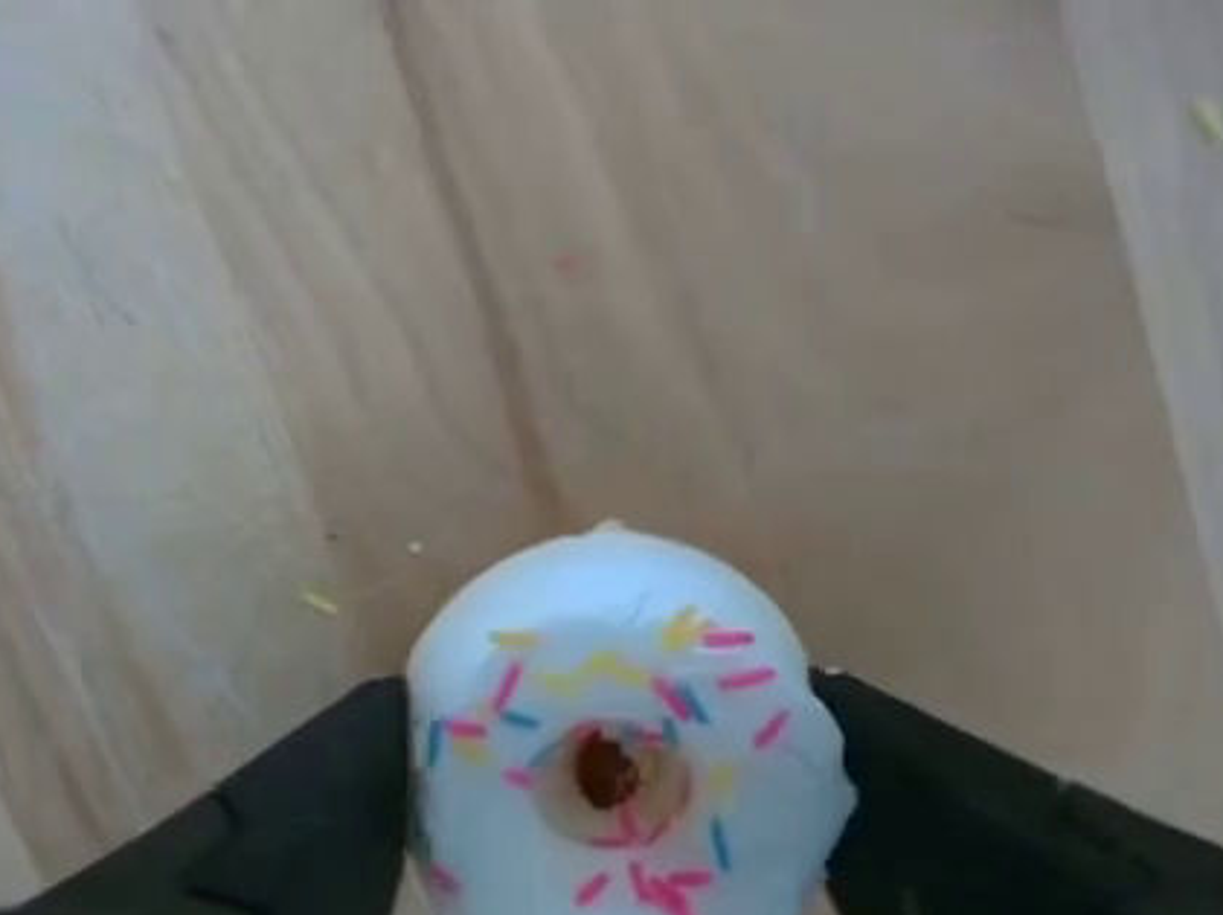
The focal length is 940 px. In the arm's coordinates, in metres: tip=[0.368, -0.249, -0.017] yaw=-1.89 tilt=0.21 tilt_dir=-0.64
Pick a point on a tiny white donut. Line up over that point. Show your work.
Tiny white donut: at (631, 785)
Spot straight below the gripper: (594, 695)
Gap right in the picture ≈ 0.000 m
Gap up in the picture ≈ -0.003 m
Picture right, in the arm's axes = (cos(yaw), sin(yaw)) = (cos(-1.89), sin(-1.89)) = (-0.314, -0.949)
Picture up, in the arm's axes = (-sin(yaw), cos(yaw)) = (0.949, -0.314)
Move = gap right × picture right + gap up × picture up = 0.000 × (-0.314, -0.949) + (-0.003) × (0.949, -0.314) = (-0.003, 0.001) m
Target = tip + move = (0.368, -0.249) + (-0.003, 0.001) = (0.365, -0.248) m
Distance to move = √((-0.003)² + 0.001²) = 0.003 m
Lined up to begin with (within 0.02 m)? 0.003 < 0.02, so yes
